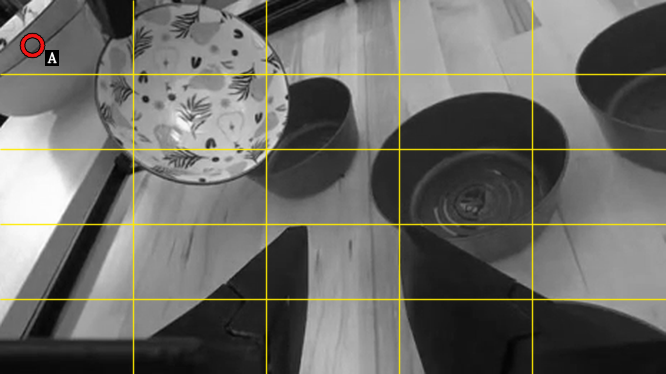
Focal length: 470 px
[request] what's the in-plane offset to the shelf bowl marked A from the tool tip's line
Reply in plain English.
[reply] Needs 20.8 cm left and 2.7 cm up to point at the shelf bowl marked A.
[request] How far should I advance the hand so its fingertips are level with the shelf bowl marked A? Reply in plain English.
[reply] 23.3 cm in the pointing direction.
